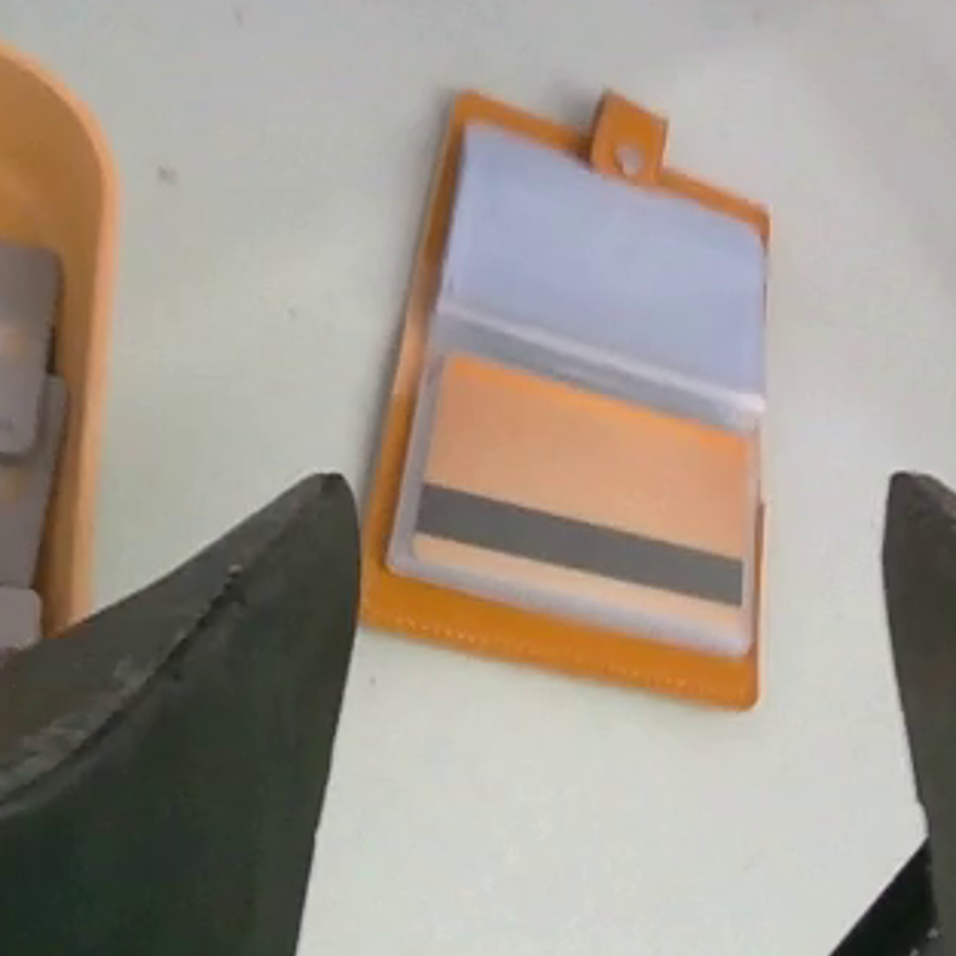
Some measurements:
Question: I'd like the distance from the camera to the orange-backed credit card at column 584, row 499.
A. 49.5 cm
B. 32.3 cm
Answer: B

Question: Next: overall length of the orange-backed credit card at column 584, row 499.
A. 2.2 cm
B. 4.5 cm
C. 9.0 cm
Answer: C

